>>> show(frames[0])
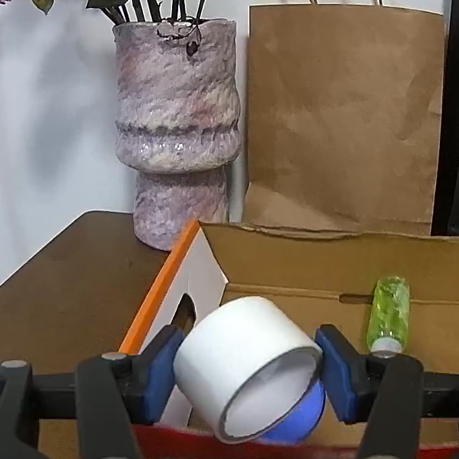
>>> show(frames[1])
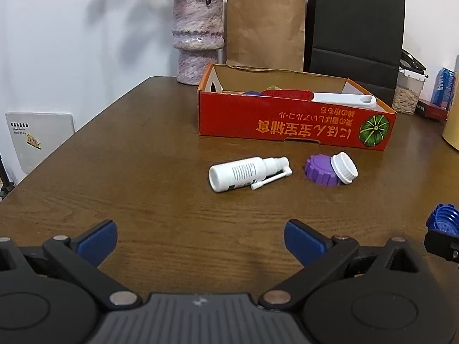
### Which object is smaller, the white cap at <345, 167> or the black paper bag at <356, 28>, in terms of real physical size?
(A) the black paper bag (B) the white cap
B

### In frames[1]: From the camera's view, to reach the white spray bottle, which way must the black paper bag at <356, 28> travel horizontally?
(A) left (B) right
A

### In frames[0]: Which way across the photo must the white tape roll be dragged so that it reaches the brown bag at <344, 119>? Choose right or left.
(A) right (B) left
A

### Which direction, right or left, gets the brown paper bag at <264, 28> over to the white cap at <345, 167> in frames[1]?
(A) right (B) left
A

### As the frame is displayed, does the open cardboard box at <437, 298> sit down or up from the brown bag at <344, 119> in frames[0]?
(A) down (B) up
A

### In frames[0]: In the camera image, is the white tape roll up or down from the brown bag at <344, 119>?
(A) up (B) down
B

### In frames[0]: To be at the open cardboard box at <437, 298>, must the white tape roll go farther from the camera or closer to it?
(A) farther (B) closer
A

